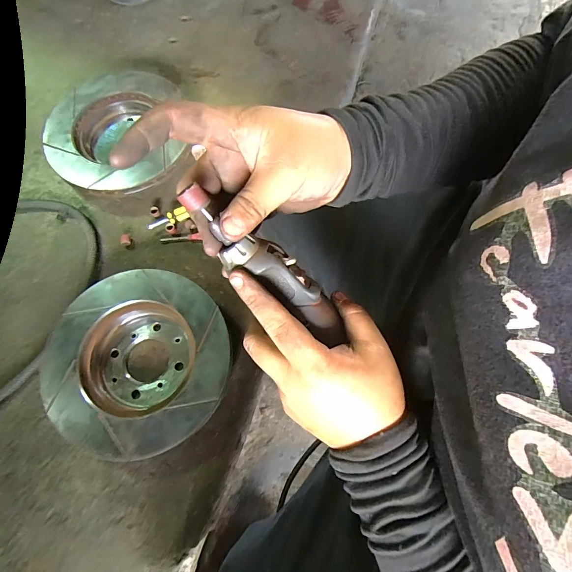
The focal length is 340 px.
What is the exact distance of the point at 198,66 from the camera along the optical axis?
2.381 feet

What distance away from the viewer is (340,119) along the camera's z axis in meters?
0.212

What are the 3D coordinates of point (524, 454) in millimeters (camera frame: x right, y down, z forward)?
(99, 70, 144)

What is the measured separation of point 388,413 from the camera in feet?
0.711

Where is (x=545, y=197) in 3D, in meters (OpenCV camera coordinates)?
(0.114, -0.039, 0.152)

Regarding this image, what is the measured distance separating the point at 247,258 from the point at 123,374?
39.3 cm

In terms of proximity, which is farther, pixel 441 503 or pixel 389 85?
pixel 389 85

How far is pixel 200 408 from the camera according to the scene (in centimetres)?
45.9

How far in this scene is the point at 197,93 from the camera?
2.329 ft

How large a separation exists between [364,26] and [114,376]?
843mm

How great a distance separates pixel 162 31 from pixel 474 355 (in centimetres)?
89.2

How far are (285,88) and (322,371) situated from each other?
682mm

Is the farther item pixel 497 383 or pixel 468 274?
pixel 468 274

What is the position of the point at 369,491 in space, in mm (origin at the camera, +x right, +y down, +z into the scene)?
(53, 130, 218)

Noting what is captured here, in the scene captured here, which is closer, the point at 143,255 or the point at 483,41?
the point at 143,255

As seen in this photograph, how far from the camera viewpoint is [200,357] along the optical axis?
0.479 meters

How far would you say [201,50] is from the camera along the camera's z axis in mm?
731

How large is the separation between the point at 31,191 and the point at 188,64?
402mm

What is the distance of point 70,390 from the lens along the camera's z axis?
468 millimetres

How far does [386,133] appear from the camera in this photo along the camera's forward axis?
222 mm

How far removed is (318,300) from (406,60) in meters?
1.115

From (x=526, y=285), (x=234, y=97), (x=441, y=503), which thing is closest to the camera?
(x=526, y=285)

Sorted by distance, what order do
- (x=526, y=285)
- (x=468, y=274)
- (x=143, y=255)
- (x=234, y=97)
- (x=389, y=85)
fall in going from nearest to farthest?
1. (x=526, y=285)
2. (x=468, y=274)
3. (x=143, y=255)
4. (x=234, y=97)
5. (x=389, y=85)
